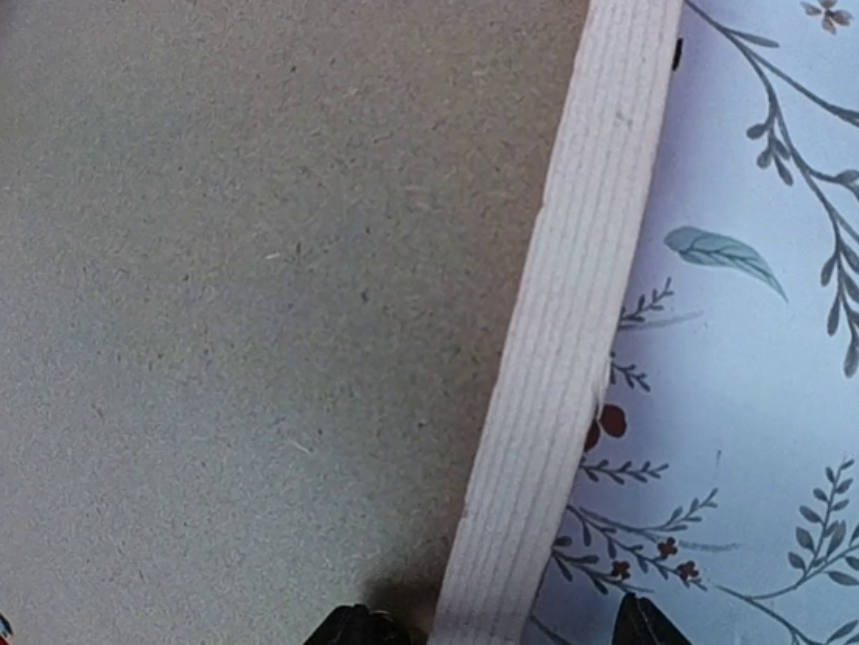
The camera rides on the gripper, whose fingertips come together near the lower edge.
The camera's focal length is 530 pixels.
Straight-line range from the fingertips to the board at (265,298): 85 millimeters.
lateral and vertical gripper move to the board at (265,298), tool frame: Left by 50 millimeters / up by 52 millimeters.
